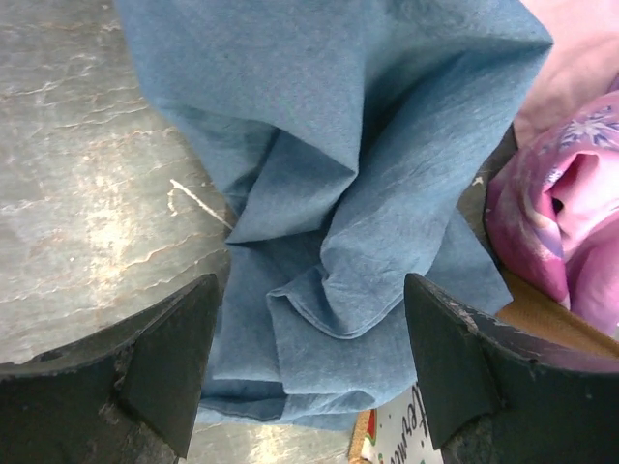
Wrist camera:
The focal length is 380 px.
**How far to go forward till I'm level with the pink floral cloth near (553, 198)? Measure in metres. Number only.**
0.096

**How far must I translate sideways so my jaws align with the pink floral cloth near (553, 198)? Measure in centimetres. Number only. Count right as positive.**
16.4

